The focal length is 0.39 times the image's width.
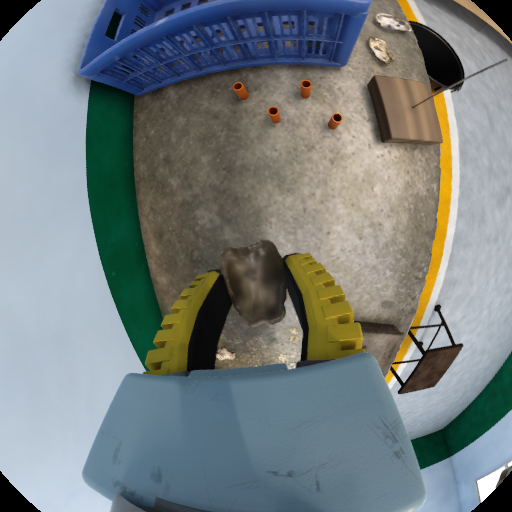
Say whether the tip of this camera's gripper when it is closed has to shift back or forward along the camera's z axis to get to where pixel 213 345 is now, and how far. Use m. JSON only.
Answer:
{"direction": "back", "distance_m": 0.038}

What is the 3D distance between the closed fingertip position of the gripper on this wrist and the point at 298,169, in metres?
0.227

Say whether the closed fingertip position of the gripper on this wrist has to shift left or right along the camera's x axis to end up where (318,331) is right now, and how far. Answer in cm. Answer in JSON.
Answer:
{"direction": "right", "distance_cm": 2.3}

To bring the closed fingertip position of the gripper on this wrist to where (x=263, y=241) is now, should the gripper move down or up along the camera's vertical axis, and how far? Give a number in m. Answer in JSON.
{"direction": "up", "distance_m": 0.028}

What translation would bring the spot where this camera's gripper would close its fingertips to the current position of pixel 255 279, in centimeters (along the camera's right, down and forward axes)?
(0.0, -0.2, 0.3)

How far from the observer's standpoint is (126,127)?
11.38 inches

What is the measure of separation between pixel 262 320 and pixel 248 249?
0.055 metres

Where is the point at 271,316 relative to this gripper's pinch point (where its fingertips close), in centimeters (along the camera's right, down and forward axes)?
(1.2, 2.6, 0.5)

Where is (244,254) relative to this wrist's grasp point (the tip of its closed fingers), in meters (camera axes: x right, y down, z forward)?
(-0.007, -0.020, -0.009)

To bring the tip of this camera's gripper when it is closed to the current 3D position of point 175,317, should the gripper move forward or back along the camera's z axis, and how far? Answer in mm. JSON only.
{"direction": "back", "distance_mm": 45}

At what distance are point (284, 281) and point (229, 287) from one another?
39mm

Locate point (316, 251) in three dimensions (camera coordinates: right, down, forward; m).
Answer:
(0.103, -0.008, 0.332)

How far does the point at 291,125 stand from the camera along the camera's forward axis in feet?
0.879

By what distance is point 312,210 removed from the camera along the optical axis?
12.21 inches

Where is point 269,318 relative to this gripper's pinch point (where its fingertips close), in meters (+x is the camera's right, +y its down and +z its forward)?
(0.010, 0.027, 0.005)

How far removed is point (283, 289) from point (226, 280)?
0.040 meters

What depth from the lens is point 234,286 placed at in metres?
0.141

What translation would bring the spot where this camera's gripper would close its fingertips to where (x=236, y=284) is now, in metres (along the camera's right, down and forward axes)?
(-0.014, 0.001, 0.002)

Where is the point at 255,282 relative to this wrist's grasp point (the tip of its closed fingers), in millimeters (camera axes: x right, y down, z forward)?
(0, 0, 4)

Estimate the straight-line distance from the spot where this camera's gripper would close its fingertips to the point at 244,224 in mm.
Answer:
214
